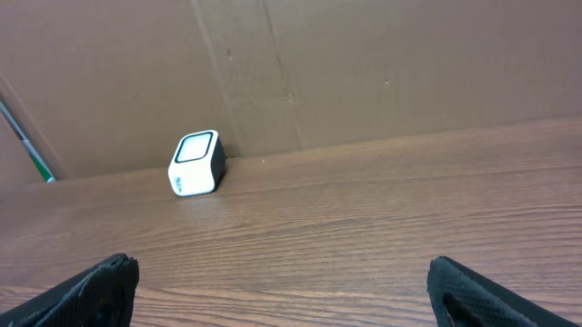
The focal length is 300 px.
> distance from camera to pixel 19,84 (inches)? No need to be exact.
31
> Looking at this photo, is pixel 553,180 or pixel 160,208 farther from where the picture was taken?
pixel 160,208
> what depth is pixel 232,47 at
(in inches) No need to be exact.
23
